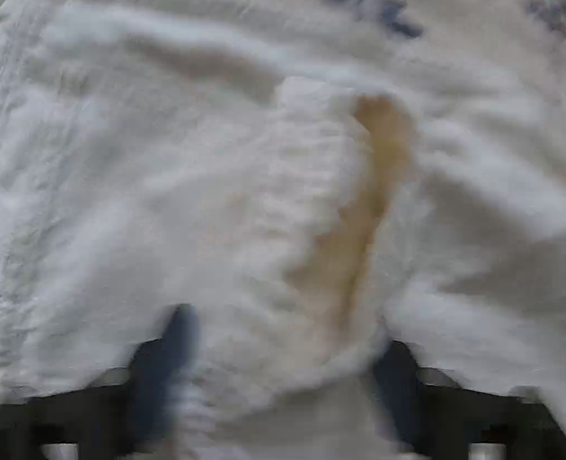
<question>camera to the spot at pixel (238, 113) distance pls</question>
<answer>13.9 cm</answer>
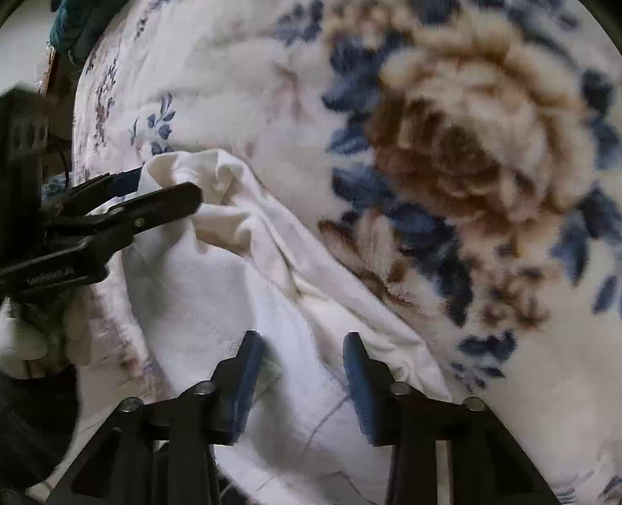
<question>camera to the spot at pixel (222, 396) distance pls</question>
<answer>6.7 cm</answer>
